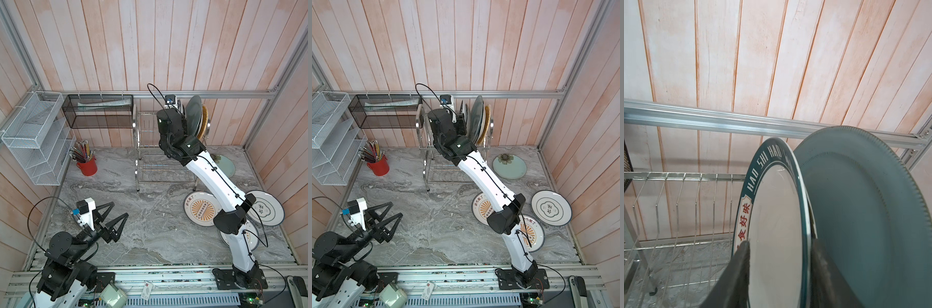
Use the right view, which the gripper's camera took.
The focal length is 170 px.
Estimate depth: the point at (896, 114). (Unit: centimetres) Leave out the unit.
47.2
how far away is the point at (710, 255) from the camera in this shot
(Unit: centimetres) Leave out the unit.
49.5
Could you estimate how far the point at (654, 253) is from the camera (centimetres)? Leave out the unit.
47.0
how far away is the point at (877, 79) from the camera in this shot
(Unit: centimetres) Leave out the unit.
40.2
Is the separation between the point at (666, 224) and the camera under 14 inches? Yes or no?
No.
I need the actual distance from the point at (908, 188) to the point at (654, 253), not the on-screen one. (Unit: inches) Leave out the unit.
23.4
